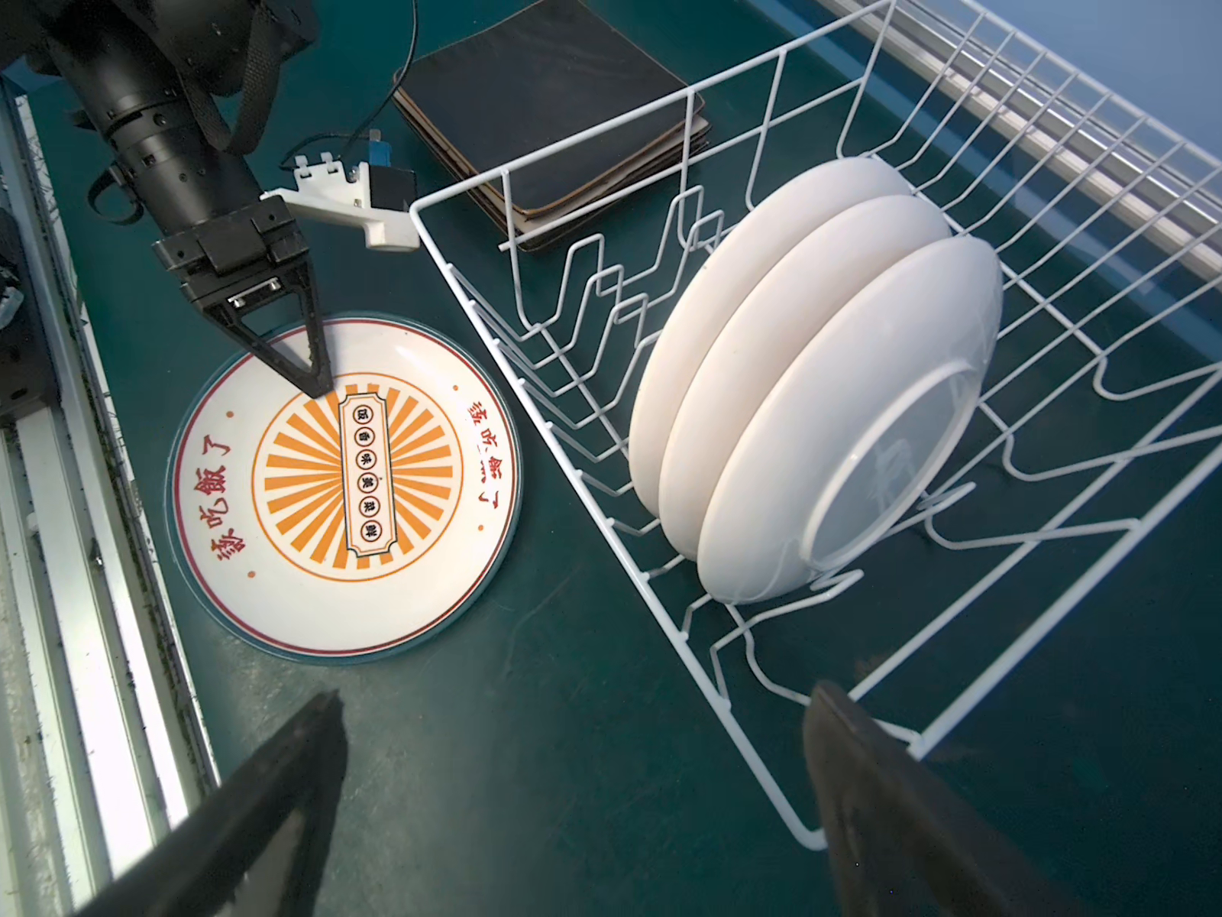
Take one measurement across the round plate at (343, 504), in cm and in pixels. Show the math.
Real size ≈ 21.7 cm
Opposite edges: (187, 562), (511, 420)
Apparent size = √((511 - 187)² + (562 - 420)²) = 354 px
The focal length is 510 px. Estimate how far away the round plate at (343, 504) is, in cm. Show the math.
Distance = focal length × real size / apparent size = 510 × 21.7 / 354 = 31.3 cm
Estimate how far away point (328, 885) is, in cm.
26.4
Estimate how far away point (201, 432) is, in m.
0.34
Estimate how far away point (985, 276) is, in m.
0.22
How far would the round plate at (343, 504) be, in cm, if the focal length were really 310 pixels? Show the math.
Distance = focal length × real size / apparent size = 310 × 21.7 / 354 = 19.0 cm
